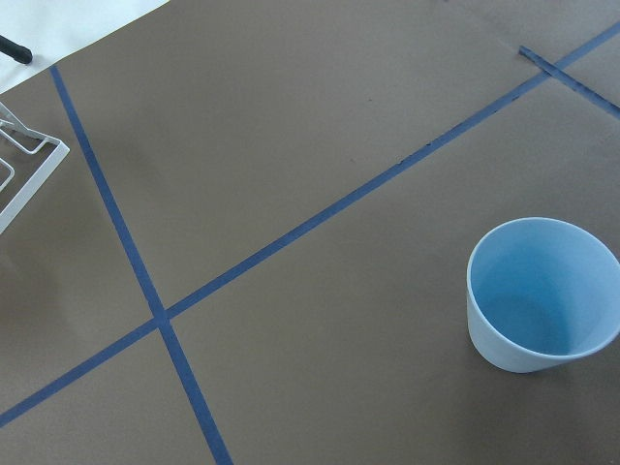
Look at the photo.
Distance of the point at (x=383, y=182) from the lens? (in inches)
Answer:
About 14.6 inches.
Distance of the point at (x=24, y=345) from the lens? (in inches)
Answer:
Its depth is about 14.3 inches.
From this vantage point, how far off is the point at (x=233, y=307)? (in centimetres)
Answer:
34.3 centimetres or so.
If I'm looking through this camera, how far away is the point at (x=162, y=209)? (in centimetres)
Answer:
The depth is 40.2 centimetres.
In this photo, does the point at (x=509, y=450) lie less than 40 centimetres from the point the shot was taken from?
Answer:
Yes
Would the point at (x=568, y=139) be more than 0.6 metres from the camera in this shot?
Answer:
No
